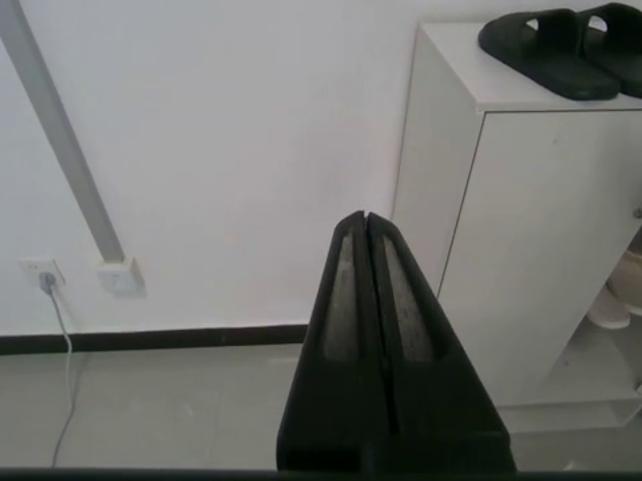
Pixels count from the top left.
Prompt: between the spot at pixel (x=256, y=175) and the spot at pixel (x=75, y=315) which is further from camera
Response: spot at pixel (x=75, y=315)

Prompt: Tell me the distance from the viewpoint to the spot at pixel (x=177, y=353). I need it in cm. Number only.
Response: 115.8

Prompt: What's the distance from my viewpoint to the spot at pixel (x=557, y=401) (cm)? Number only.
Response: 96.0

